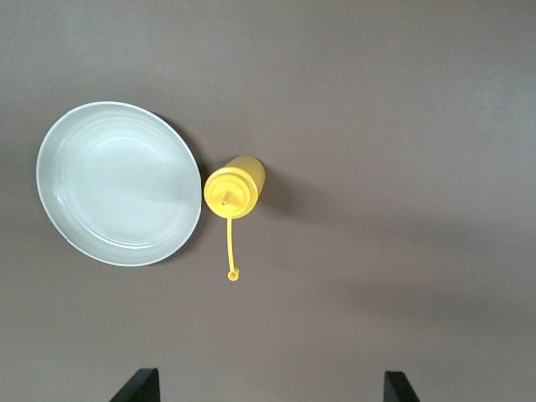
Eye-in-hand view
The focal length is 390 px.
Operator: Work out how far left or right the yellow squeeze bottle is from the claw.
Robot: 1.7 inches left.
Operator: The yellow squeeze bottle — how far ahead of the fingertips along the approach axis?
Robot: 7.0 inches.
